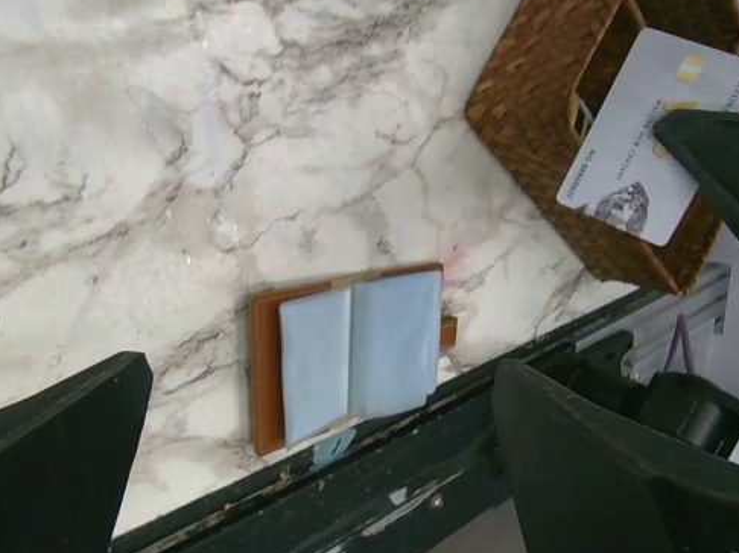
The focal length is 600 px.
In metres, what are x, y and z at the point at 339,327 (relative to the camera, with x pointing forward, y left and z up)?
(0.378, 0.019, -0.032)

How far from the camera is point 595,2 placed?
1.237 ft

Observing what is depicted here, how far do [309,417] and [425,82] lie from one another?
0.228m

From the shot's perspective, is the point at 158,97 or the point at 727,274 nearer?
the point at 158,97

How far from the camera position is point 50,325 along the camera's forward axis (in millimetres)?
280

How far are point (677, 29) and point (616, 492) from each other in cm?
53.3

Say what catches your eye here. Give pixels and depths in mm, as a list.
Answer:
- pale grey-white card (642, 142): 277 mm

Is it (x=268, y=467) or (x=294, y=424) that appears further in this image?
(x=268, y=467)

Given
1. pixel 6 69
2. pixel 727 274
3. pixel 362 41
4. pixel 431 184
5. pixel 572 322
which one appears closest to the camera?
pixel 6 69

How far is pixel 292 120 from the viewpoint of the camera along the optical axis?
0.340 meters

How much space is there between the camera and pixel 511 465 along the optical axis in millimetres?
131

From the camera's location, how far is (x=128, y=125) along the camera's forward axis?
0.284 meters

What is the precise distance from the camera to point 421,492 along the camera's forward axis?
48.1 centimetres

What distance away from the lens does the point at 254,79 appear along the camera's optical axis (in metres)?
0.320

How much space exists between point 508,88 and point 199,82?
0.201 m

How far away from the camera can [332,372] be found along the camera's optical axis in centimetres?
38.0

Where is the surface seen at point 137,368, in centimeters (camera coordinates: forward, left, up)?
(13.8, 5.5, -2.2)

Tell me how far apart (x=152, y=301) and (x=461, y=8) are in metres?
0.273
